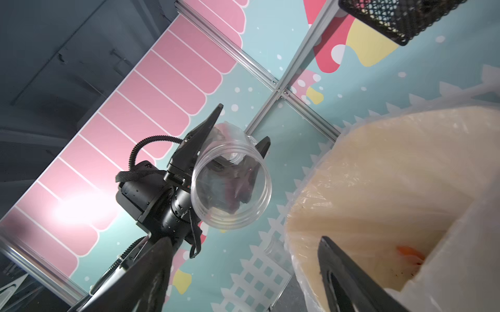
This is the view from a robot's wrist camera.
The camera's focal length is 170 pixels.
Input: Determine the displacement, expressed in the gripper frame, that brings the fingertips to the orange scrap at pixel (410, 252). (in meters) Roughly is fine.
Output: Right 0.27 m, down 0.18 m, forward 0.13 m.
